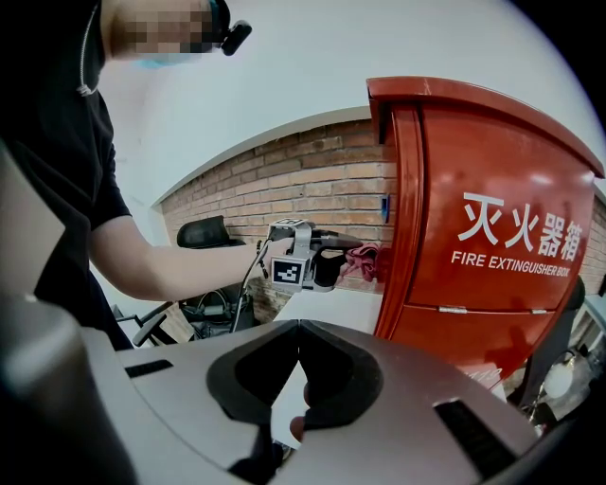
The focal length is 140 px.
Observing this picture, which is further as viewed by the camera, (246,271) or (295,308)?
(295,308)

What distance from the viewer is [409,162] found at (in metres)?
0.093

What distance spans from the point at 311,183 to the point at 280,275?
0.459m

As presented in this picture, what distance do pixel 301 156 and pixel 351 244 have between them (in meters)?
0.460

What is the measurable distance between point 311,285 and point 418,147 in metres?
0.235

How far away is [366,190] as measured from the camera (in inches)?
18.74

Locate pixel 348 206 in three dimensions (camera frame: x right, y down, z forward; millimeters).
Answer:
(183, -158, 524)

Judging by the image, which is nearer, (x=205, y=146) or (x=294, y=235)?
(x=294, y=235)

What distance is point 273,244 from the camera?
0.262 metres

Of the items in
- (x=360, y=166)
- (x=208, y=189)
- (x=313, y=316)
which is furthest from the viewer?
(x=208, y=189)

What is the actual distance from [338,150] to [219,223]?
700mm

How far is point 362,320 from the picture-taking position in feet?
1.523

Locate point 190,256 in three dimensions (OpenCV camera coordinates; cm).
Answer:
(-20.3, 1.7, 22.5)

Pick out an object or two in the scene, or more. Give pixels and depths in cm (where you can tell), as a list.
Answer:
- box (491, 237)
- cloth (365, 258): 24.4 cm

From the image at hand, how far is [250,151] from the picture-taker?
2.009 feet

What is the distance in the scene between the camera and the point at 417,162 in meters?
0.090

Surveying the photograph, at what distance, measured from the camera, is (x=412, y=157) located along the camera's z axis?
0.296 ft

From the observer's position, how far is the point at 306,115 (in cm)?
34.2
